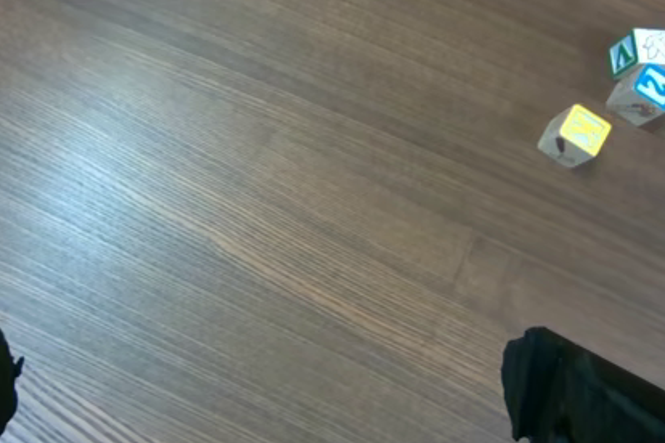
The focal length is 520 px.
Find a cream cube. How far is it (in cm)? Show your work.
Location: (575, 134)
Edge pixels: (558, 160), (590, 112)
Size in pixels = √((590 - 558)² + (160 - 112)²) = 58 px
True size ≈ 4.0 cm
Distance = focal length × true size / size in pixels = 520 × 4.0 / 58 = 35.9 cm
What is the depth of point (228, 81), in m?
0.404
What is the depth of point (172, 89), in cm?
40.0
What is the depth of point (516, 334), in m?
0.356
